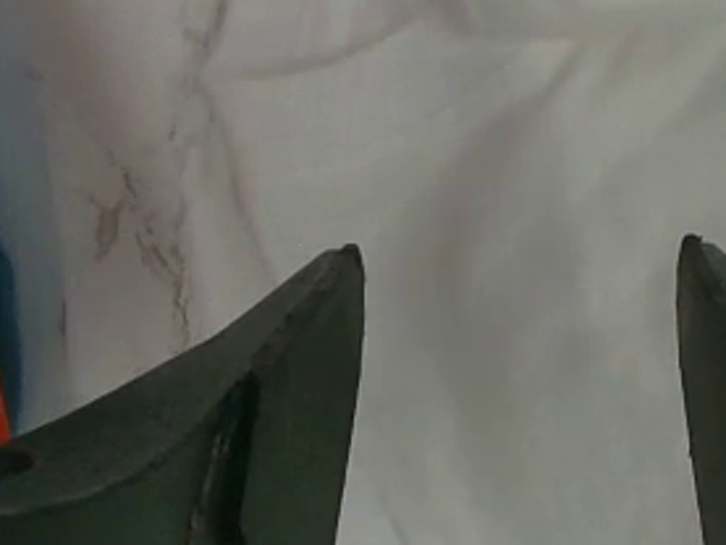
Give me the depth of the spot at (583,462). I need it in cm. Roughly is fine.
21 cm

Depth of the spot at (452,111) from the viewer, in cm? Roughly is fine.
21 cm

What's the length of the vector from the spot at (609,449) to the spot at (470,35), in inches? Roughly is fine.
4 in

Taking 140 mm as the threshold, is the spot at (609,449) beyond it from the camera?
yes

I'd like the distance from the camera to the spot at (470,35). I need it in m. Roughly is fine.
0.21 m

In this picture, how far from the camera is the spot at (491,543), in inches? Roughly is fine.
8 in

